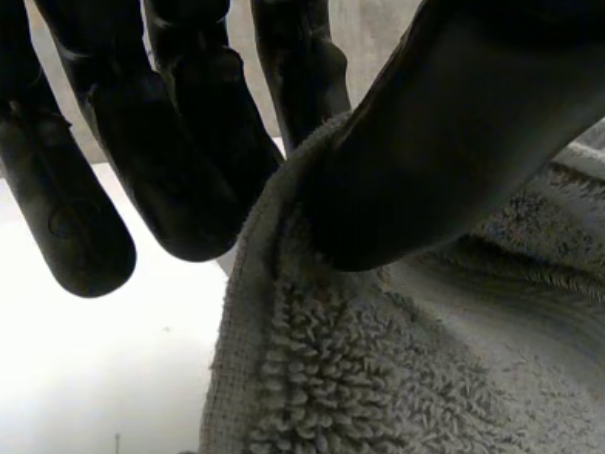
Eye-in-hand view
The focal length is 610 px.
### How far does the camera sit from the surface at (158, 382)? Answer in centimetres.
26.3 cm from the camera.

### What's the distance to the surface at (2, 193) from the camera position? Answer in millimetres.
553 mm or so.

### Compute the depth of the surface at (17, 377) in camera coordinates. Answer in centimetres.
About 27.3 cm from the camera.

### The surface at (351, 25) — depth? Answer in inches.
The depth is 25.7 in.

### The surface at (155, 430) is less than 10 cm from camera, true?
no

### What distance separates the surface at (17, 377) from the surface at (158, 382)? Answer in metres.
Around 0.070 m, point to point.

